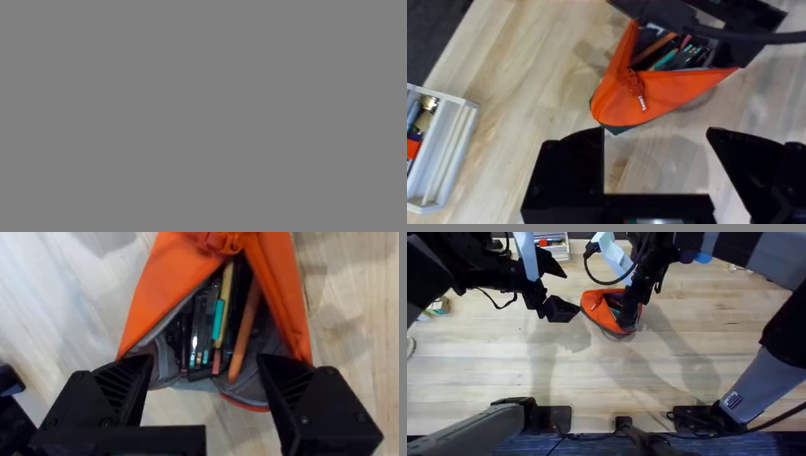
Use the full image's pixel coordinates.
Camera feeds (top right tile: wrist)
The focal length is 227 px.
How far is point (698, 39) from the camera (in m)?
0.350
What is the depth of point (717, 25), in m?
0.396
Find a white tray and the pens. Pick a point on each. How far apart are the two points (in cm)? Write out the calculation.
White tray: pixel (435, 149), depth ≈ 37.6 cm
Pens: pixel (674, 53), depth ≈ 35.3 cm
Gap in the image plane ≈ 41.8 cm
Depth gap = 37.6 − 35.3 = 2.3 cm
Total distance = √(gap in the image plane² + depth gap²) = √(41.8² + 2.3²) = 41.9 cm
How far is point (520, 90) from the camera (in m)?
0.408
